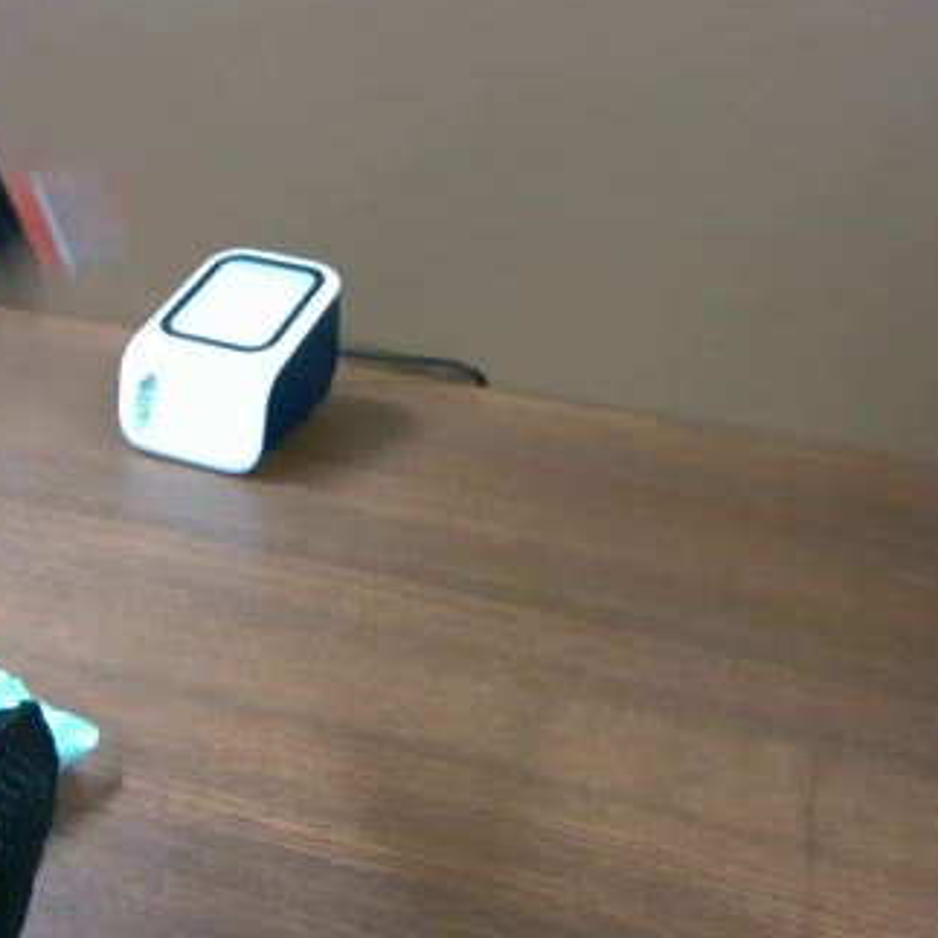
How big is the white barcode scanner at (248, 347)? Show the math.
Actual size ≈ 14.4 cm
Endpoints: (147, 449), (327, 268)
Apparent size = √((327 - 147)² + (449 - 268)²) = 255 px
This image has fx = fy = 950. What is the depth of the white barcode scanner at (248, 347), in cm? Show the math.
Distance from the camera = focal length × actual size / apparent size = 950 × 14.4 / 255 = 53.6 cm
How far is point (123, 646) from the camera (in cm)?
37.7
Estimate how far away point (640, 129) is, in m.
0.564
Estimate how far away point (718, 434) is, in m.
0.618
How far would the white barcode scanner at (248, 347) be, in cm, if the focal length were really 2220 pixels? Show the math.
Distance from the camera = focal length × actual size / apparent size = 2220 × 14.4 / 255 = 125.4 cm
